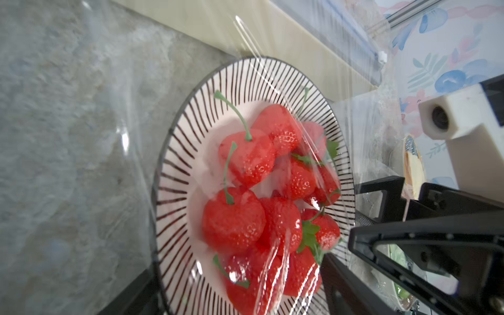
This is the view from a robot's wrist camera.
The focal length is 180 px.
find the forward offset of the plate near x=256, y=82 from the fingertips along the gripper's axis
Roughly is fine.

0.08 meters

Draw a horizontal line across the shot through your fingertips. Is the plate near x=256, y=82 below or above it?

above

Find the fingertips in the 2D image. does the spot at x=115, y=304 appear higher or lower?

lower

